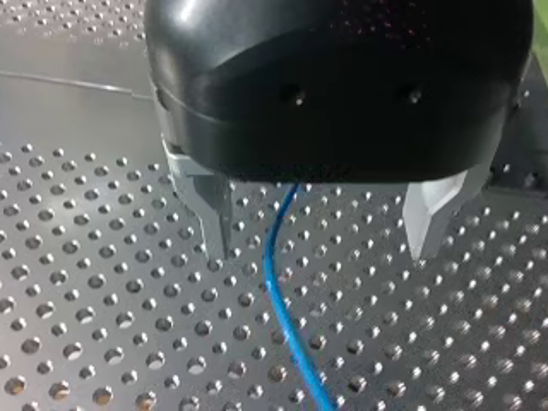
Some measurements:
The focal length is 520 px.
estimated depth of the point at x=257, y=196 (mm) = 332
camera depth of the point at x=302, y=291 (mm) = 293
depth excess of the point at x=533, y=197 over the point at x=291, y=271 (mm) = 60
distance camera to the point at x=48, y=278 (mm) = 279
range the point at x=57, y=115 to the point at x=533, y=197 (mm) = 331
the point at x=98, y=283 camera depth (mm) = 283
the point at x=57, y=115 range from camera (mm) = 359
